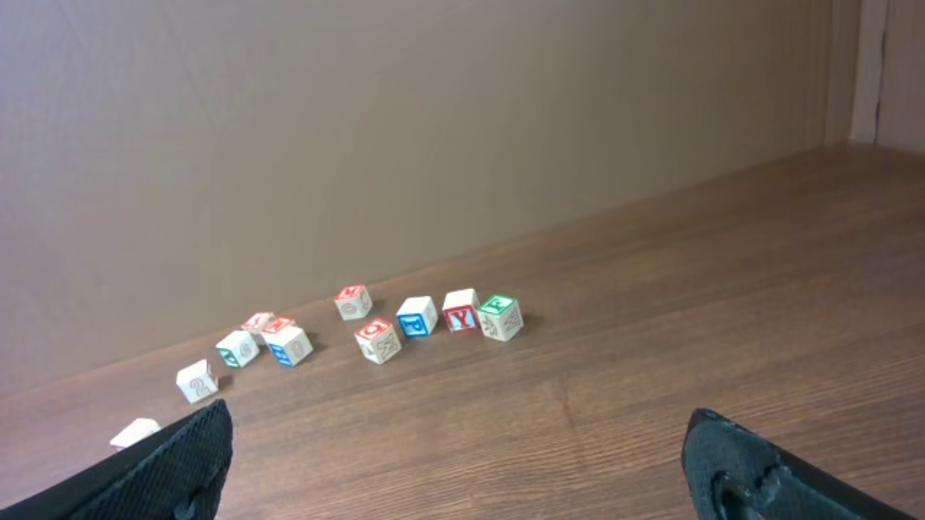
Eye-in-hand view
Forward distance along the tool axis, fingertips to the red-faced cube at pixel (460,302) (centimeters)? Answer in a sentence.
It's 33.2 centimetres.
how far do I still have to push forward to be even with the white cube at pixel (377,337)
I need it in centimeters. Tell me briefly.
31.1 centimetres along the approach axis.
How much left-right adjustment before the fingers are lined up with the white cube at pixel (377,337) (centimeters)? Tell me briefly.
Estimate: 8.0 centimetres left.
